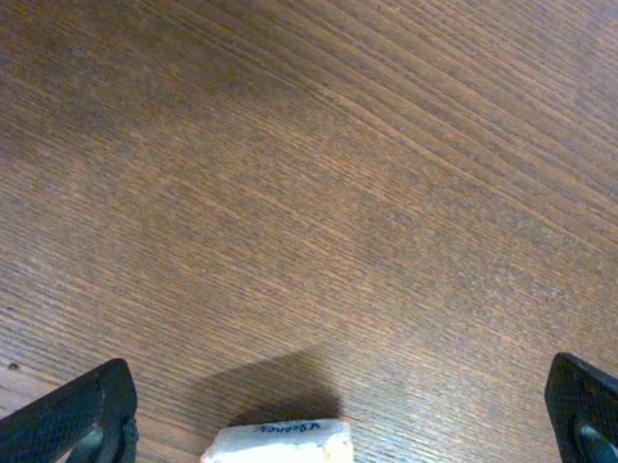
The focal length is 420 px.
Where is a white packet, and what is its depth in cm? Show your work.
Location: (312, 441)
Endpoints: (215, 441), (350, 441)
Size in pixels = 350 − 215 = 135 px
Real size ≈ 5.1 cm
Depth = focal length × real size / size in pixels = 420 × 5.1 / 135 = 15.9 cm
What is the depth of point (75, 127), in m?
0.156
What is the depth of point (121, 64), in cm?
15.8
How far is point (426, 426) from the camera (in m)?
0.178
